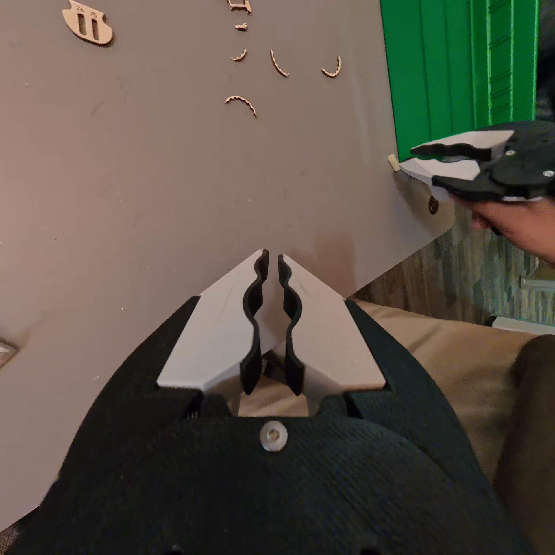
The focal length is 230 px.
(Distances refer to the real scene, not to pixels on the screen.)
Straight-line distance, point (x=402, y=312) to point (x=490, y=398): 15.2 cm.
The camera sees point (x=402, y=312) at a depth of 34.7 cm.
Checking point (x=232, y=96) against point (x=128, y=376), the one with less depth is point (x=128, y=376).
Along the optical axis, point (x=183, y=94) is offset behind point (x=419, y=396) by 14.2 cm.
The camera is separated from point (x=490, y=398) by 20.5 cm.
